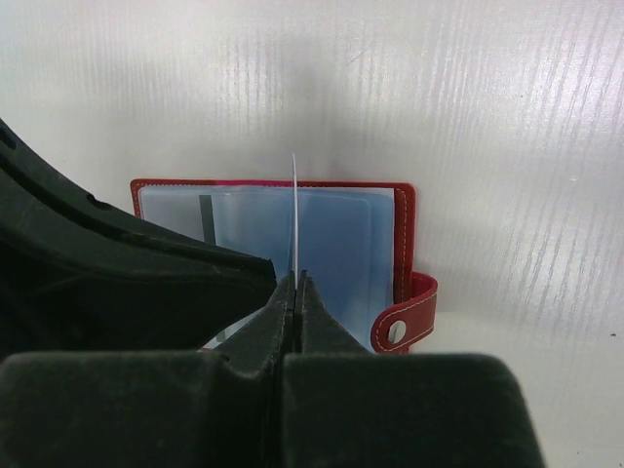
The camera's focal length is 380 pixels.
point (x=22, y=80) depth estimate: 23.2 cm.
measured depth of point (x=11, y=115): 24.2 cm.
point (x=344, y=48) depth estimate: 16.5 cm.
